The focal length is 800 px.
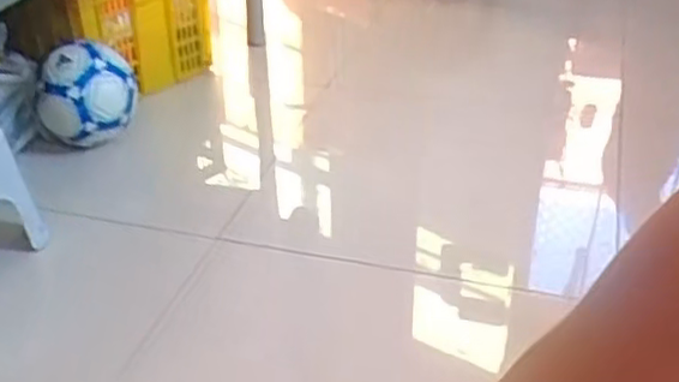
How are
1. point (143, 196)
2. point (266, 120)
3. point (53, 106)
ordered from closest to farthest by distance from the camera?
1. point (53, 106)
2. point (143, 196)
3. point (266, 120)

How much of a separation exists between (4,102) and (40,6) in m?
0.194

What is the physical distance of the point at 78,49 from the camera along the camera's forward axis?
4.496 feet

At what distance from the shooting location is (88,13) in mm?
1504

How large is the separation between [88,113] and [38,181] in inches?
10.35

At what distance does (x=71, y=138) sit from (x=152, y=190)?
39.4cm

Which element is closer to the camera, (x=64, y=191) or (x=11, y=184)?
(x=11, y=184)

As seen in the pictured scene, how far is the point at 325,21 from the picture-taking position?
2.524 metres

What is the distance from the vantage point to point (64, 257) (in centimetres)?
124.5

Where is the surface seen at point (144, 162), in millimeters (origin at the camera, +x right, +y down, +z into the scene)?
(-428, -62, 1737)

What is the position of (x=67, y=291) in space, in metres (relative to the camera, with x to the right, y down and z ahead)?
(-0.434, 0.160, 1.248)

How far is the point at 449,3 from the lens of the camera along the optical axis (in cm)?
215.0

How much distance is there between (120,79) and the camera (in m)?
1.409

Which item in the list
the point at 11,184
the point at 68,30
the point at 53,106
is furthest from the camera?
the point at 68,30

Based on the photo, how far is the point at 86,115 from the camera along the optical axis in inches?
54.54

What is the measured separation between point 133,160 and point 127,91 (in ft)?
0.783

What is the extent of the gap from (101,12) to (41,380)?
2.287 feet

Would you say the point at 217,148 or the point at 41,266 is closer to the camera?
the point at 41,266

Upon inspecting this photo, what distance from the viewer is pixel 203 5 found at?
1646mm

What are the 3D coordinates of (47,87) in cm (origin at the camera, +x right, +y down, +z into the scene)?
(-50.9, -18.1, 137.2)

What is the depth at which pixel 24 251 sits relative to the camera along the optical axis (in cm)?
121.1

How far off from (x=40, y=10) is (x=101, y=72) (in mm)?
232
